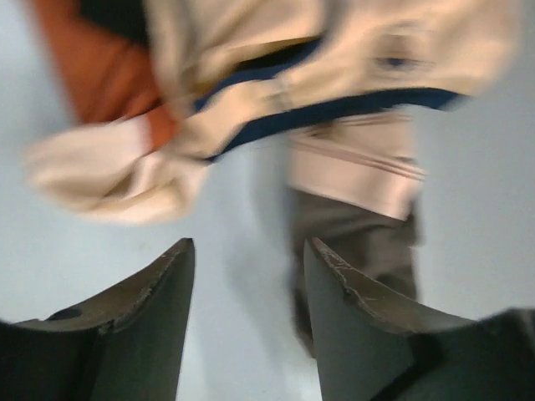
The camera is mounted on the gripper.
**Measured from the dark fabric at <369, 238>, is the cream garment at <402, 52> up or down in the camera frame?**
Up

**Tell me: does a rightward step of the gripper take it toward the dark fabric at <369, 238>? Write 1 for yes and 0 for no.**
1

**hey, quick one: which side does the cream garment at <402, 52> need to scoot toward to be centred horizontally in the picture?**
Left

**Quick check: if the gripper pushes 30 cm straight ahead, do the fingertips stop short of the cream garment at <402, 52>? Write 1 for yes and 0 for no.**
0

